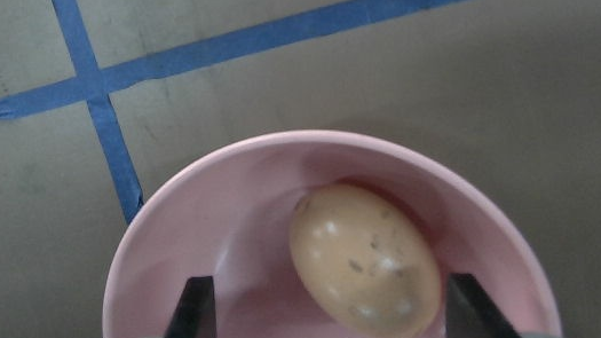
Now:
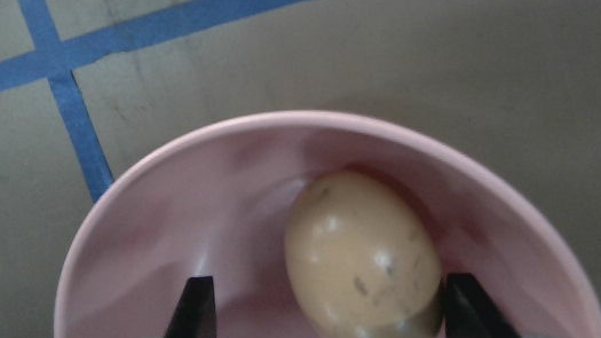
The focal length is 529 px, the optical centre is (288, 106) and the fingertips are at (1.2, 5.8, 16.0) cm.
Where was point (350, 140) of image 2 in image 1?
[349, 154]
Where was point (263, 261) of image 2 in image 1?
[273, 259]
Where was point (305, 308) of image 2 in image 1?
[312, 294]
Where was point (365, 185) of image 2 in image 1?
[361, 194]
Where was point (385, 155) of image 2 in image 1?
[378, 167]
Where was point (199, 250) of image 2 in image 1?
[218, 252]
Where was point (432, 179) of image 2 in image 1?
[418, 187]
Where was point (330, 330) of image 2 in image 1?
[335, 309]
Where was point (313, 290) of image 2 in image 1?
[318, 280]
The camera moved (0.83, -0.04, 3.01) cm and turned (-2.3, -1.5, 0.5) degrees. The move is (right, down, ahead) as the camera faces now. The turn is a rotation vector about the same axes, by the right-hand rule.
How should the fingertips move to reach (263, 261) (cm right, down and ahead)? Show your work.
In image 1: (273, 259)
Lens distortion: small
With the camera's turn undone = (273, 259) rotated by (2.3, 1.5, -0.5) degrees = (288, 236)
Disparity in x = 288 - 263 = 25 px
Pixels from centre = 288 - 288 = 0 px
Depth = (focal length · move right - pixels from centre · move ahead) / disparity = (529 · 0.83 - 0 · 3.01) / 25 = (439.07 - 0) / 25 = 439.07 / 25 = 17.6 cm
Right of the camera = (x - centre x) · depth / focal length = (263 - 288) · 17.6 / 529 = -0.8 cm
Down from the camera = (y - centre y) · depth / focal length = (261 - 106) · 17.6 / 529 = 5.2 cm
From the fingertips = (right, down, depth) - fingertips = (-0.8, 5.2, 17.6) - (1.2, 5.8, 16.0) = (-2.0, -0.6, 1.6) cm
Would closing now pinch that exact spot? no
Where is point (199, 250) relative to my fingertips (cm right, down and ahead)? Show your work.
In image 1: (218, 252)
Lens distortion: small
With the camera's turn undone = (218, 252) rotated by (2.3, 1.5, -0.5) degrees = (234, 230)
Disparity in x = 234 - 199 = 35 px
Pixels from centre = 234 - 288 = -54 px
Depth = (focal length · move right - pixels from centre · move ahead) / disparity = (529 · 0.83 - (-54) · 3.01) / 35 = (439.07 - (-162.54)) / 35 = 601.61 / 35 = 17.2 cm
Right of the camera = (x - centre x) · depth / focal length = (199 - 288) · 17.2 / 529 = -2.9 cm
Down from the camera = (y - centre y) · depth / focal length = (250 - 106) · 17.2 / 529 = 4.7 cm
From the fingertips = (right, down, depth) - fingertips = (-2.9, 4.7, 17.2) - (1.2, 5.8, 16.0) = (-4.1, -1.1, 1.2) cm
Would closing now pinch that exact spot? maybe
